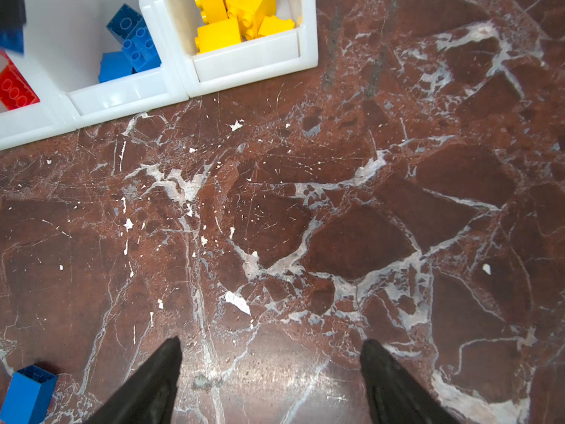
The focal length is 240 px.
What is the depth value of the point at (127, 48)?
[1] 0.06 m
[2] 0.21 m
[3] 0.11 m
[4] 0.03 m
2

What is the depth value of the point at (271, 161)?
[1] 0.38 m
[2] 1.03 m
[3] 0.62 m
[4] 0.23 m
4

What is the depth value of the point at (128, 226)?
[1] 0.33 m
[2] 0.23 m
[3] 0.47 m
2

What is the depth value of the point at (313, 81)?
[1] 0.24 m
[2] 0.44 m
1

